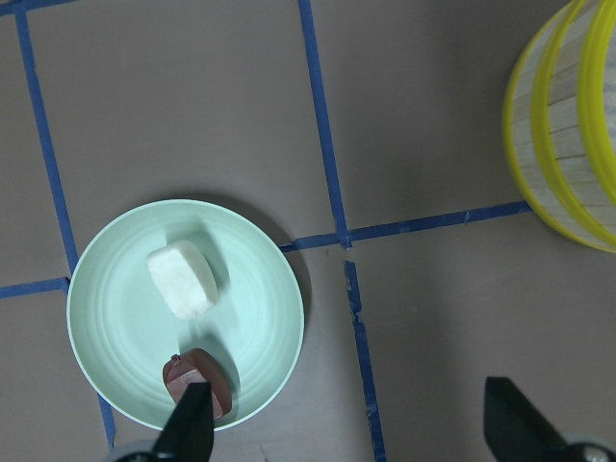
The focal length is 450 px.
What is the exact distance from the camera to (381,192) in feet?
1.25

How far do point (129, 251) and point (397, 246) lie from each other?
0.23m

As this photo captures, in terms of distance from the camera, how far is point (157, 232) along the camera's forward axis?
1.262 feet

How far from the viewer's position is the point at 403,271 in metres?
0.39

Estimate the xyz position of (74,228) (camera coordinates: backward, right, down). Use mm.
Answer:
(-396, -209, -4)

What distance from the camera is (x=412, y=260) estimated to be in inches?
15.17

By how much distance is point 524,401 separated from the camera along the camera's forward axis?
129 mm

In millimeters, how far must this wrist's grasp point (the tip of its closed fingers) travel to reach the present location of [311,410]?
262

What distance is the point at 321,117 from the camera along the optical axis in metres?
0.38

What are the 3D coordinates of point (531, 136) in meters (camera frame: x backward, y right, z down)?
(-0.306, 0.151, -0.066)

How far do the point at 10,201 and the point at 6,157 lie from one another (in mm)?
39

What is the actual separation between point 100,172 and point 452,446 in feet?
1.29

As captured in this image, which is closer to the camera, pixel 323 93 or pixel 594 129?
pixel 594 129

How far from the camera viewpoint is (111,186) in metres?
0.39

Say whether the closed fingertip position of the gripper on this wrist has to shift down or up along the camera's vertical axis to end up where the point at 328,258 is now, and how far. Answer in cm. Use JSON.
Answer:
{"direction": "up", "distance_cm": 3.5}

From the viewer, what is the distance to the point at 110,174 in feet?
1.28

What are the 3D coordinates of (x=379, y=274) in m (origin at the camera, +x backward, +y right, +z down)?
(-0.388, 0.060, 0.037)

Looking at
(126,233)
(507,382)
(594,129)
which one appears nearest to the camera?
(507,382)

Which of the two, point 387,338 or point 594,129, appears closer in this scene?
point 594,129

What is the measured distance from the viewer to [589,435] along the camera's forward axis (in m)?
0.39

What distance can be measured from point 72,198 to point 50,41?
0.14 m

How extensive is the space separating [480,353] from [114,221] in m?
0.33

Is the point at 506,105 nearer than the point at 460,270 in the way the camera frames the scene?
Yes

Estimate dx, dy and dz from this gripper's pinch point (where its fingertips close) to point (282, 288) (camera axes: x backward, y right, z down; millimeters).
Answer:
(-222, -36, -10)

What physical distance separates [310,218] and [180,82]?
160 mm

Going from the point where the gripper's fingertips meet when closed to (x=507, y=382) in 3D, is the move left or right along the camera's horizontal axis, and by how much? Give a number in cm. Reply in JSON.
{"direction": "right", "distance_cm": 5.0}

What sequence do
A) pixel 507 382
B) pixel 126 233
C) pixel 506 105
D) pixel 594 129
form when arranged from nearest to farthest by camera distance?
1. pixel 507 382
2. pixel 594 129
3. pixel 506 105
4. pixel 126 233
